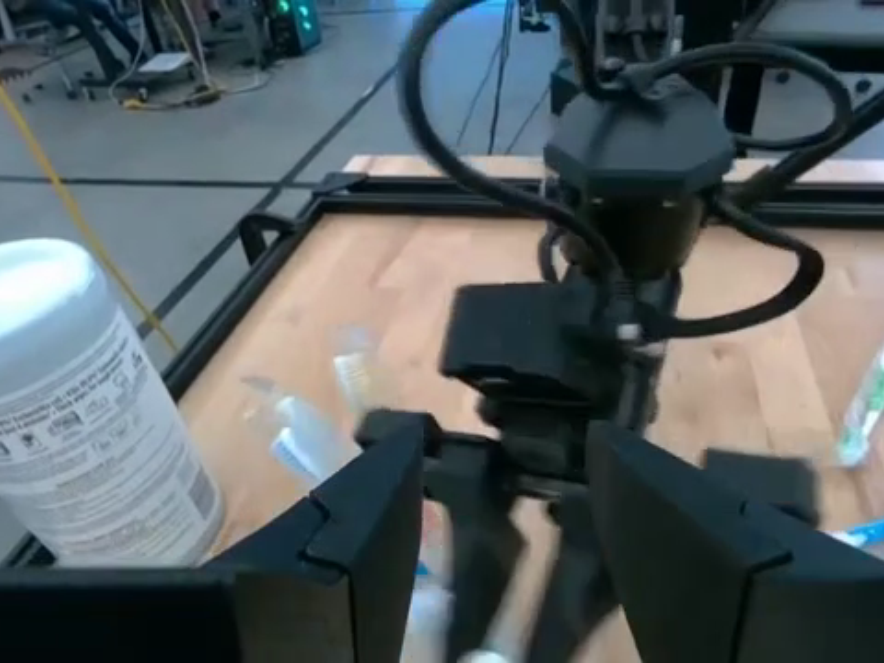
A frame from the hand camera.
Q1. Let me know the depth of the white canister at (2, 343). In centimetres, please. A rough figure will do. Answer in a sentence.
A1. It's 27 centimetres away.

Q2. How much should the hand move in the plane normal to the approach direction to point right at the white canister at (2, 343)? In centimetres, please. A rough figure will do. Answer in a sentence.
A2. It's 21 centimetres left and 4 centimetres down in the gripper's frame.

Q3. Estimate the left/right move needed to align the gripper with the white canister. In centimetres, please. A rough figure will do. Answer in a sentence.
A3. My estimate is 21 centimetres left.

